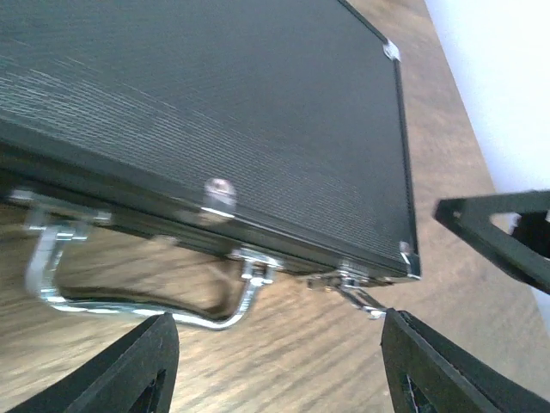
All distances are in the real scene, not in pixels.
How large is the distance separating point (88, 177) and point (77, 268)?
6.2 cm

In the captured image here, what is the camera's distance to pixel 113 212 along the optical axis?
13.3 centimetres

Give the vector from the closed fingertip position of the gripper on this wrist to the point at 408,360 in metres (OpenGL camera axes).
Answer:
(0.029, 0.000, 0.018)

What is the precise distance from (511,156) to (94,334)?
0.639 metres

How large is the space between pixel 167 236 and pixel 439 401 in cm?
13.2

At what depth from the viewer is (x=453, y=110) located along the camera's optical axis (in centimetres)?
52.3

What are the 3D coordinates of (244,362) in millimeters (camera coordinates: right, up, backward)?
(-19, -87, -190)

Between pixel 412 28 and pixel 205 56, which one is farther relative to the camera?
pixel 412 28

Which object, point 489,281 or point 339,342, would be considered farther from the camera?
point 489,281

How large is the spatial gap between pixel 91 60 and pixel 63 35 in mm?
11

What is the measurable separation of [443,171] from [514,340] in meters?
0.235

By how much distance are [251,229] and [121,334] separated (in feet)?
0.261

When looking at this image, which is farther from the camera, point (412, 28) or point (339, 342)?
point (412, 28)

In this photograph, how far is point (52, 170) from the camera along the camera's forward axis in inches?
4.19

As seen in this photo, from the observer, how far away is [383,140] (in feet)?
0.755

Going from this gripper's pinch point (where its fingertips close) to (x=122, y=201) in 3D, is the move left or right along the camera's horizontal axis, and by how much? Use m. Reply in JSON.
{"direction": "left", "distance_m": 0.058}

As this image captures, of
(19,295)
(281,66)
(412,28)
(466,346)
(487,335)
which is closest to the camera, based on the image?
(19,295)

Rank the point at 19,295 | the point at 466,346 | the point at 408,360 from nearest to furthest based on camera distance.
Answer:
1. the point at 408,360
2. the point at 19,295
3. the point at 466,346

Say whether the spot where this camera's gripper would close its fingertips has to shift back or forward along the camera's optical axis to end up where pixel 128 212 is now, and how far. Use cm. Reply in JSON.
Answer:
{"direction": "forward", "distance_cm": 3.7}

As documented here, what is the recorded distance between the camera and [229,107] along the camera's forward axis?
0.151 m

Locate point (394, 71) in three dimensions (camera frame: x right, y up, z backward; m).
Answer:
(0.094, 0.111, -0.271)

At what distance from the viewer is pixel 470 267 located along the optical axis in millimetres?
407

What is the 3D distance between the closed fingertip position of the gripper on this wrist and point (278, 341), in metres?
0.121

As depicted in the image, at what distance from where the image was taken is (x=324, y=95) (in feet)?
0.657

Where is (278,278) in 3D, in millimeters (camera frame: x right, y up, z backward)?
(0, -45, -220)

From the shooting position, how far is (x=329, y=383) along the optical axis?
22.3 cm

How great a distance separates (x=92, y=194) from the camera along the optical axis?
0.388 ft
